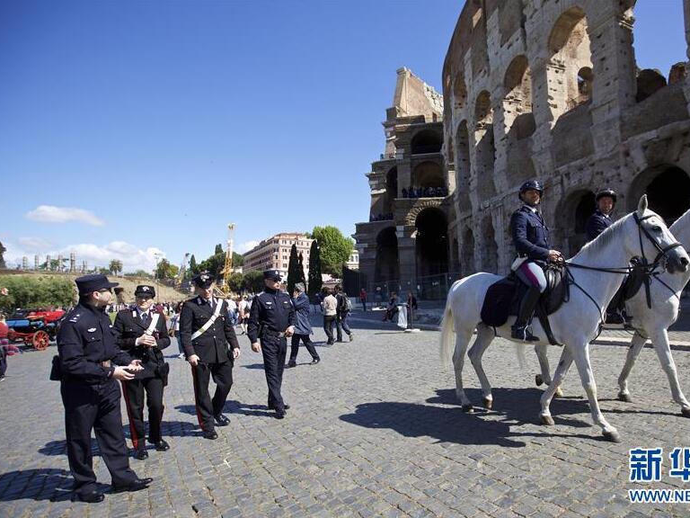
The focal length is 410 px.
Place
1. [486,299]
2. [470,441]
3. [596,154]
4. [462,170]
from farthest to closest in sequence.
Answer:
[462,170]
[596,154]
[486,299]
[470,441]

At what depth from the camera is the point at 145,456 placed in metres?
4.60

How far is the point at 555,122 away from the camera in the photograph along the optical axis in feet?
59.7

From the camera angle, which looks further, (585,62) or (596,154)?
(585,62)

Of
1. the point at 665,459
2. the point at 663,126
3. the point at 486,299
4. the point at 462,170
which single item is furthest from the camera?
the point at 462,170

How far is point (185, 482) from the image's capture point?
3892 millimetres

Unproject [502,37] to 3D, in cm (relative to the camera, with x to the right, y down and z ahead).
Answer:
(873, -1223, 2220)

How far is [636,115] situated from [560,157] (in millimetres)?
3596

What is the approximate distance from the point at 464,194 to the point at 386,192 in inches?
602

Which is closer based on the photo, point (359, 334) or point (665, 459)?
point (665, 459)

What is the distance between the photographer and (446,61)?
33.0 metres

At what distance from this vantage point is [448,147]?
111 ft

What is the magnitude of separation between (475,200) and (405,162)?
13291 mm

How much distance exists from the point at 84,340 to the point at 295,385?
4610mm

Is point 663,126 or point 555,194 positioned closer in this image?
point 663,126

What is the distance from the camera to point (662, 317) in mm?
4782

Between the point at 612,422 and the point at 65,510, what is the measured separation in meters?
5.39

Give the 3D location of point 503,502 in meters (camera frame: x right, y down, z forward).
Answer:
(1.20, 1.83, 3.02)

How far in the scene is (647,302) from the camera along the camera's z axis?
191 inches

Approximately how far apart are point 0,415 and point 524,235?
8.86 meters

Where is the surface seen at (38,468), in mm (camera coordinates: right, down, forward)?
(-3285, 2245, 4591)

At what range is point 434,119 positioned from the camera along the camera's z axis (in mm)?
47622

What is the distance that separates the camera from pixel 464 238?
29138mm
